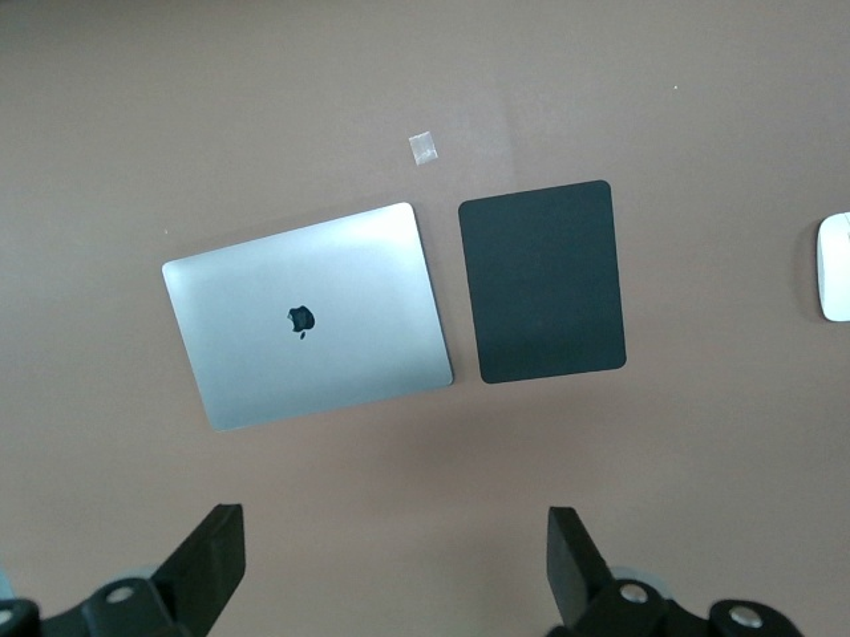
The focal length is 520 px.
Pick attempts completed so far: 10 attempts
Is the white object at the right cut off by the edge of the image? Yes, it is partly cut off.
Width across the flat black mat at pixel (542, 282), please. 160 mm
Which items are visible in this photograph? A silver laptop, a dark rectangular mat, a small translucent square piece, part of a white rounded object and two black gripper jaws are visible.
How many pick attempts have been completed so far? 10 attempts
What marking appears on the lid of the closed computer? A dark apple-shaped logo with a bite taken out of it appears on the lid.
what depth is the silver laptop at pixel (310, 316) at 582 mm
